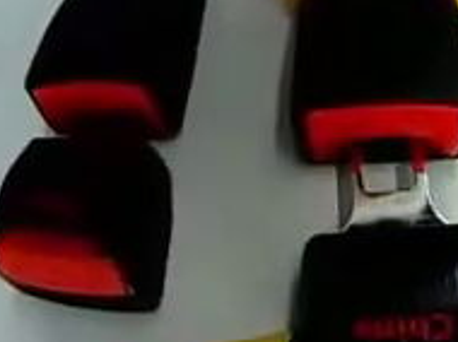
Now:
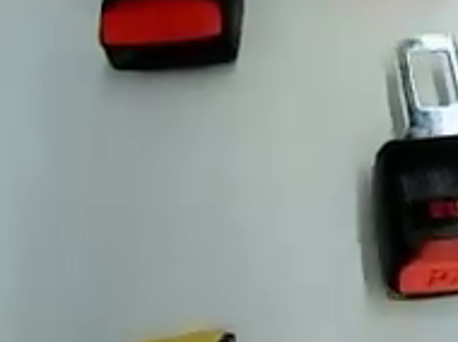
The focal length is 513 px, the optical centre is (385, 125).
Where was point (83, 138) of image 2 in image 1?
out of view
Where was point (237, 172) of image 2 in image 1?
out of view
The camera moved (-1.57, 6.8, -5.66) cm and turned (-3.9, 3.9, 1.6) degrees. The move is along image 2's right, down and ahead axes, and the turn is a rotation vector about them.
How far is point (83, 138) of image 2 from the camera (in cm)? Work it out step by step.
Same point in image 1: out of view, so can't triangulate
Estimated depth ≈ 16.7 cm
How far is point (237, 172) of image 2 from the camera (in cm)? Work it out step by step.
Same point in image 1: out of view, so can't triangulate
Estimated depth ≈ 16.7 cm
